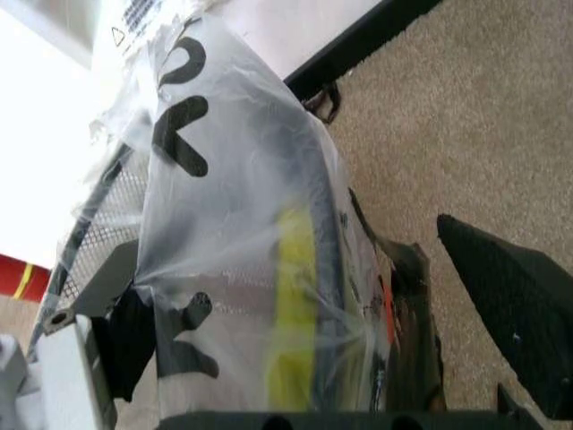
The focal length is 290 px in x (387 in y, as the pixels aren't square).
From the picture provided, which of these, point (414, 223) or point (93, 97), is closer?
point (414, 223)

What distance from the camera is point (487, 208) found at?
30.8cm

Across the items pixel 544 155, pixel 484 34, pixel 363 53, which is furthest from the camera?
pixel 363 53

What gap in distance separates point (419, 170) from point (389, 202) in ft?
0.147

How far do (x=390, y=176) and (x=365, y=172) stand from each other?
35 millimetres

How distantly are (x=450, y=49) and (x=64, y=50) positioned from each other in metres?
0.492

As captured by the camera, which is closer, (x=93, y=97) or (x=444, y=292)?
(x=444, y=292)

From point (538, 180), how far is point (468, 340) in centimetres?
14.0

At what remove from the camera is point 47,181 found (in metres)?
0.605

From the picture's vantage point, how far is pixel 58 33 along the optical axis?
349mm

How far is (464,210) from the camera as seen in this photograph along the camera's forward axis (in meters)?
0.320

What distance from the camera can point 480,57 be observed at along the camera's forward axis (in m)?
0.352

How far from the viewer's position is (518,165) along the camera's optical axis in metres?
0.302

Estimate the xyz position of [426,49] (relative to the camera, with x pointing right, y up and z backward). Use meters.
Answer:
(0.193, 0.170, -0.392)

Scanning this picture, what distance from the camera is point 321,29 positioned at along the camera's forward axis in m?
0.415

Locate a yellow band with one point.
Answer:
(296,296)

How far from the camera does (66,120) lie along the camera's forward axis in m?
0.496

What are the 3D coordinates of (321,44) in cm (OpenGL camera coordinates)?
(5.6, 19.2, -43.0)
